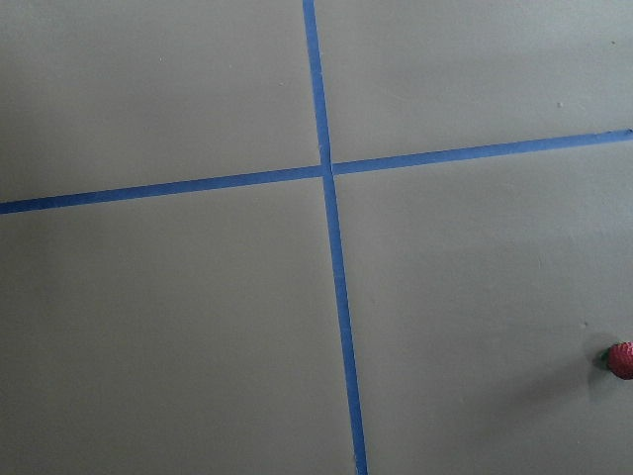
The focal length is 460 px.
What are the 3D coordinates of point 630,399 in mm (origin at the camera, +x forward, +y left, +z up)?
(394, -270, -137)

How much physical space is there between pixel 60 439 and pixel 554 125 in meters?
0.508

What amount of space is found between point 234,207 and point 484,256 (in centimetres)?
21.9

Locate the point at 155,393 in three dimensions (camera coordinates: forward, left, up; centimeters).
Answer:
(40.0, 14.0, -13.3)

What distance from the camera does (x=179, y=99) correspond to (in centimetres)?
39.9

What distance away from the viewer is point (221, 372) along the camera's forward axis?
0.399 metres

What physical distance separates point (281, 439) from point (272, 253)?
0.529 ft

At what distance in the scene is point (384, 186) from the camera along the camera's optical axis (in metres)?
0.397

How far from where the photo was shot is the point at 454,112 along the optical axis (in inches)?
15.60

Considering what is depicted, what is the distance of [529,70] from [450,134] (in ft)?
0.286

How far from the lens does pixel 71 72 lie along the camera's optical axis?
40.1cm

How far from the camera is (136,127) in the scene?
1.312ft

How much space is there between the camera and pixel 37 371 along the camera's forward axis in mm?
401

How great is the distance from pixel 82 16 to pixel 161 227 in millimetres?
197

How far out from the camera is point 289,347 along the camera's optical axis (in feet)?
1.306

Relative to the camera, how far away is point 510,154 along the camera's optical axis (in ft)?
1.298

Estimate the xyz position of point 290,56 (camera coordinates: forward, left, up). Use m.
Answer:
(0.398, 0.023, 0.159)

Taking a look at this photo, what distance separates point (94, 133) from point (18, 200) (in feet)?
0.294
